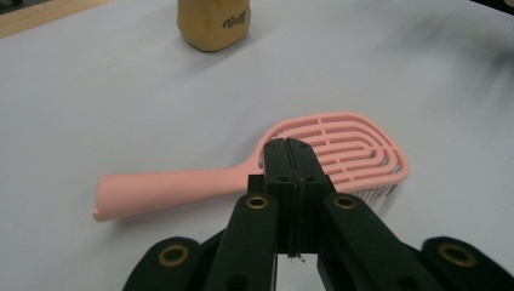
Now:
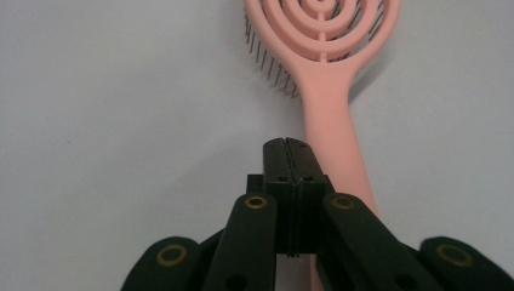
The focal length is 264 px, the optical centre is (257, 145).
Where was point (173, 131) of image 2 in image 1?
[160, 222]
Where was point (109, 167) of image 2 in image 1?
[112, 249]
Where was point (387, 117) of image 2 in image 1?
hidden
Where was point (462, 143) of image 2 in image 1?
hidden
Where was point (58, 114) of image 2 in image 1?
[78, 209]
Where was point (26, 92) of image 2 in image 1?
[56, 193]
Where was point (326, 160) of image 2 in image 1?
hidden
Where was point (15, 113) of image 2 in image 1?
[46, 208]
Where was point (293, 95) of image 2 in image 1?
hidden
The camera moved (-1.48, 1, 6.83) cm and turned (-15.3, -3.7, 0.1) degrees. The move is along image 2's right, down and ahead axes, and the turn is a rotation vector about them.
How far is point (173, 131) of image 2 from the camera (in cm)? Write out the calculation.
Match in image 1: (160, 222)
Lens distortion: small
Corrected for the turn = (160, 222) rotated by (15.3, 3.7, -0.1) degrees = (182, 149)
Shift in y = 149 - 131 = 18 px
Pixels from centre = 149 - 145 = 4 px
Depth = (focal length × move down - pixels from centre × move ahead) / shift = (264 × 1 - 4 × 6.83) / 18 = (264 - 27.32) / 18 = 236.68 / 18 = 13.1 cm
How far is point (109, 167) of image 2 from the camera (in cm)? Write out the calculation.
Match in image 1: (112, 249)
Lens distortion: small
Corrected for the turn = (112, 249) rotated by (15.3, 3.7, -0.1) degrees = (142, 172)
Shift in x = 142 - 109 = 33 px
Pixels from centre = 142 - 257 = -115 px
Depth = (focal length × move right - pixels from centre × move ahead) / shift = (264 × (-1.48) - (-115) × 6.83) / 33 = (-390.72 - (-785.45)) / 33 = 394.73 / 33 = 12.0 cm
